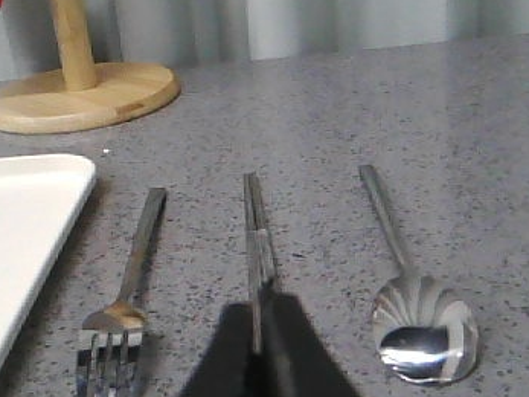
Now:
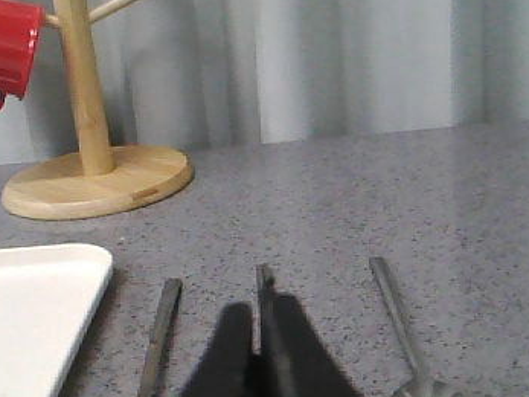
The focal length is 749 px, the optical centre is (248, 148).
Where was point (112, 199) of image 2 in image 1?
[95, 113]
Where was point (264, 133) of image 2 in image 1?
[253, 49]
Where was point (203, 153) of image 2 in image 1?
[190, 69]
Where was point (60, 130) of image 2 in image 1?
[42, 47]
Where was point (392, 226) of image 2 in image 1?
[383, 136]
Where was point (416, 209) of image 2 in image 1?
[408, 120]
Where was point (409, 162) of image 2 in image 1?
[401, 76]
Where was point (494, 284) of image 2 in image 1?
[486, 189]
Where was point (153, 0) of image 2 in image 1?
out of view
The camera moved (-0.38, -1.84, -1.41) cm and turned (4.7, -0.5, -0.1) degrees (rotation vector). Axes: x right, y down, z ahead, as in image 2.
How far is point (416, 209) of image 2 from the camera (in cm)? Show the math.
Match in image 1: (408, 120)
Lens distortion: small
Corrected for the turn = (408, 120) rotated by (-4.7, 0.5, 0.1) degrees = (415, 182)
Parallax in y = 182 − 209 = -27 px
Pixels from centre = 182 − 148 = 34 px
Depth = (focal length × move down − pixels from centre × move ahead) / parallax = (749 × (-1.84) − 34 × (-1.41)) / (-27) = (-1378.16 − (-47.94)) / (-27) = -1330.22 / (-27) = 49.3 cm
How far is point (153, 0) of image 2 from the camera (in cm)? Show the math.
Match in image 1: out of view, so can't triangulate
Depth by eye ≈ 65.1 cm
